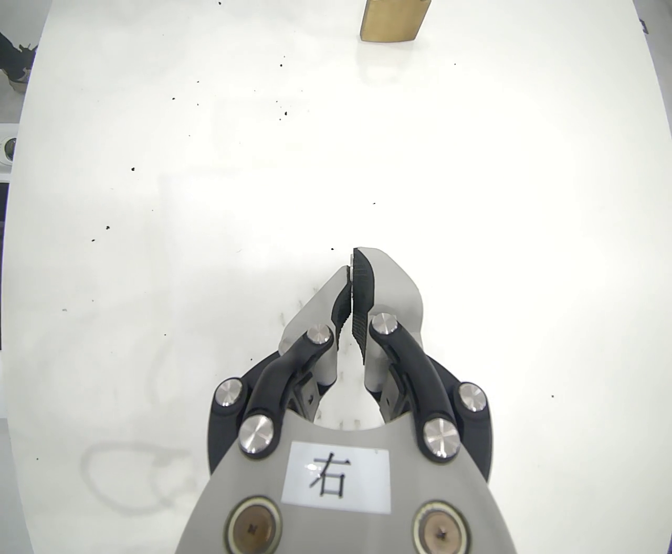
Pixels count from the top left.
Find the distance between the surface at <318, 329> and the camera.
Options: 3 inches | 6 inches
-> 3 inches
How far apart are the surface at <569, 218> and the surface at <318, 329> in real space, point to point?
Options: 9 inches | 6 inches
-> 9 inches
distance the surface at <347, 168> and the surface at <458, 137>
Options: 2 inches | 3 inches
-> 3 inches
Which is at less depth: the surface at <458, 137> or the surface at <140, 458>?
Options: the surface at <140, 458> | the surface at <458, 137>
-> the surface at <140, 458>
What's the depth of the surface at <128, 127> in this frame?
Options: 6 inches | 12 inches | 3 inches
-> 6 inches
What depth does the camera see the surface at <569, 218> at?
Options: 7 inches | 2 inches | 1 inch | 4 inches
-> 7 inches
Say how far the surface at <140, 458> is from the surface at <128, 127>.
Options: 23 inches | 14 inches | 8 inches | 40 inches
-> 8 inches
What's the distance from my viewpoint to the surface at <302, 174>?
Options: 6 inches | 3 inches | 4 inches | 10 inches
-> 6 inches
